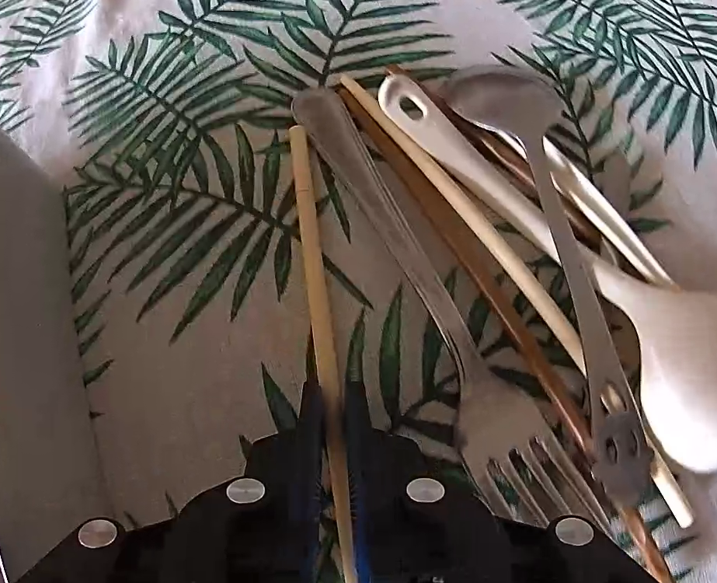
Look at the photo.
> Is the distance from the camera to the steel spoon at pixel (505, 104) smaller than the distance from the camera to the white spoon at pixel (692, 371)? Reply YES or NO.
NO
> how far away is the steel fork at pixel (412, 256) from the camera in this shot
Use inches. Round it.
6 in
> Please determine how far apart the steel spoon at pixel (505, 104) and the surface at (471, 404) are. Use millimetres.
106 mm
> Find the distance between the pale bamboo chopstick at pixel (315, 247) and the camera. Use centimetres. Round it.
14 cm
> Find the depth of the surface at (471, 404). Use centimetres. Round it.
13 cm
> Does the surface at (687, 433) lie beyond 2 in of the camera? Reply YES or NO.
YES
